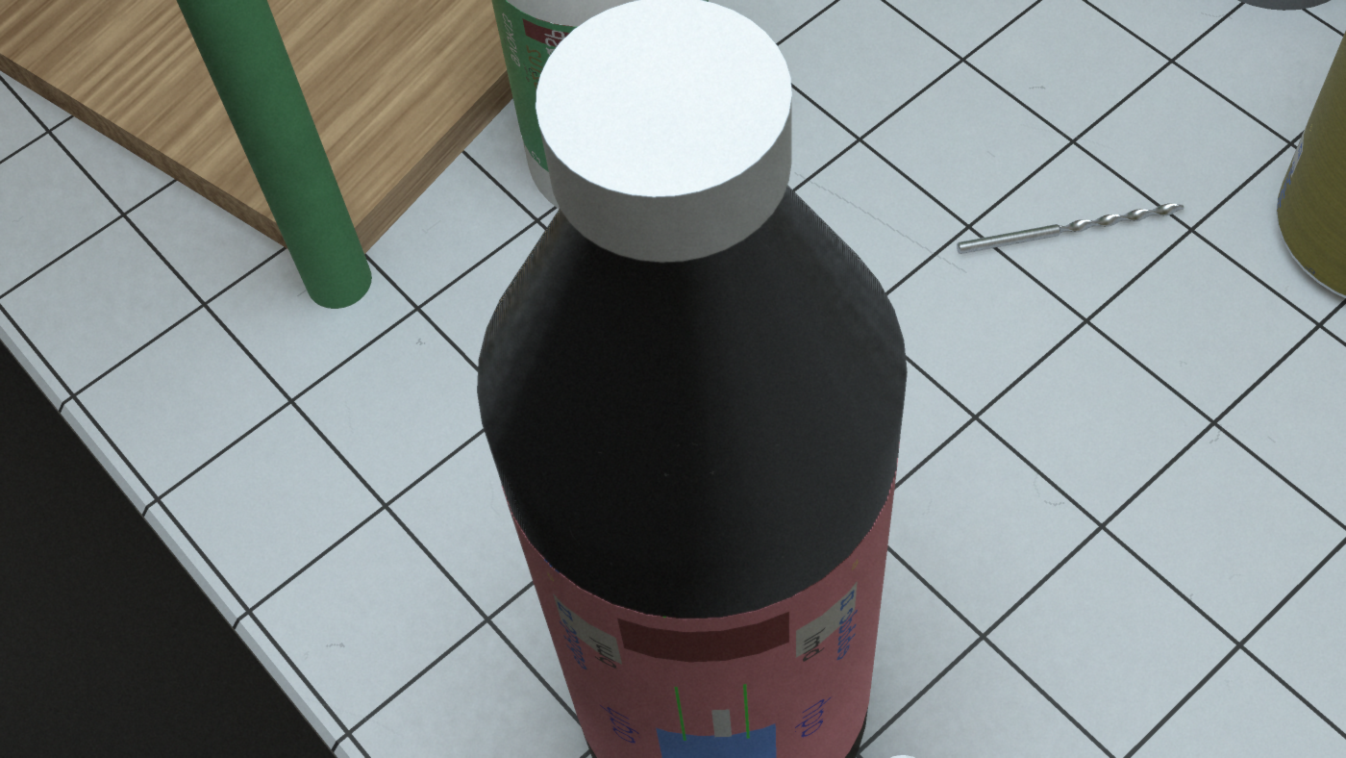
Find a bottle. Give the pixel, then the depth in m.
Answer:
(694, 403), 0.218 m

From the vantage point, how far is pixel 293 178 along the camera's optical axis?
384mm

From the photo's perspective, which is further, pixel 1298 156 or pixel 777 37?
pixel 777 37

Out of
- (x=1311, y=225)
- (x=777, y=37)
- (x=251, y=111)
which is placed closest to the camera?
(x=251, y=111)

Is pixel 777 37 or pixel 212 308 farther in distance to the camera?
pixel 777 37

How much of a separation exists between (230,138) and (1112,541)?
24.9 centimetres

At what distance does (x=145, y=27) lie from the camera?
0.47 metres

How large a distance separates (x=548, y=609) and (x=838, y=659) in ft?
0.17

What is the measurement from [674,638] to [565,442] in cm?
4.5

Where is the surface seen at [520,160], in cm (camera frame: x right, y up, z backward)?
(-4.1, 5.9, -45.2)

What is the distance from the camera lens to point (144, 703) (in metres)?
1.11

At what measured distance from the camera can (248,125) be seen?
0.37 meters

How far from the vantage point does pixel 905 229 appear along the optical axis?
0.43 metres

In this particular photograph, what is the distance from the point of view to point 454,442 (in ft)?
1.34

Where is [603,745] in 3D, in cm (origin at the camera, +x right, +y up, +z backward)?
(-1.4, -7.2, -33.1)

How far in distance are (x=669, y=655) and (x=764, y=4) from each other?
0.26 meters

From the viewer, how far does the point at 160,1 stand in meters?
0.47

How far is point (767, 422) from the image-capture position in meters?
0.22
